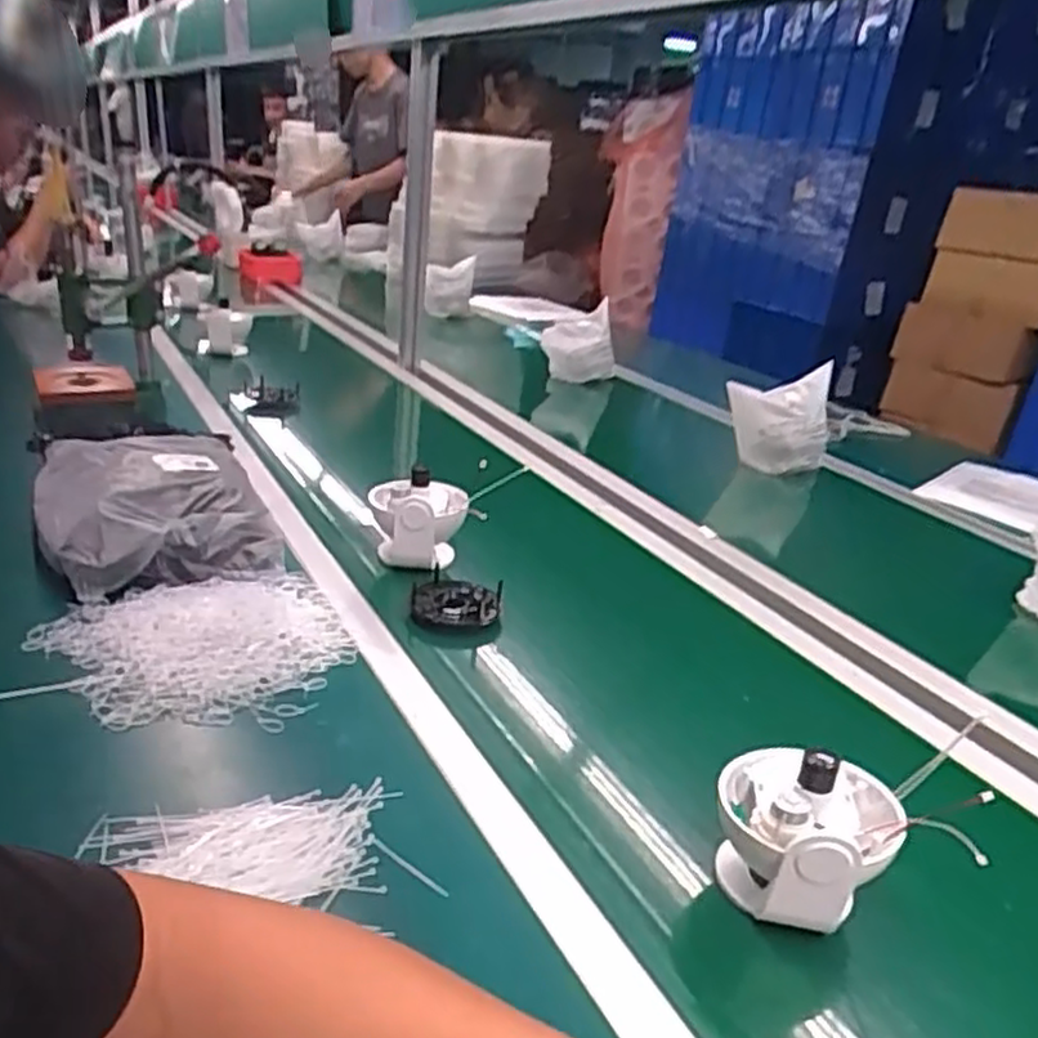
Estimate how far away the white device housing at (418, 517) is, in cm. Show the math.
Edges: (419, 465), (420, 570)
Physical size ~ 12.9 cm
Apparent size = sqrt((420 - 419)**2 + (570 - 465)**2) = 105 px
Focal length ~ 890 px
Distance = focal length * physical size / apparent size = 890 * 12.9 / 105 = 109.3 cm
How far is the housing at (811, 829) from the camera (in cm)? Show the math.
Edges: (721, 826), (910, 826)
Physical size ~ 13.1 cm
Apparent size = 910 - 721 = 189 px
Distance = focal length * physical size / apparent size = 890 * 13.1 / 189 = 61.7 cm
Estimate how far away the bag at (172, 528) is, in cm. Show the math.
Edges: (32, 517), (273, 517)
Physical size ~ 29.4 cm
Apparent size = 273 - 32 = 241 px
Distance = focal length * physical size / apparent size = 890 * 29.4 / 241 = 108.6 cm
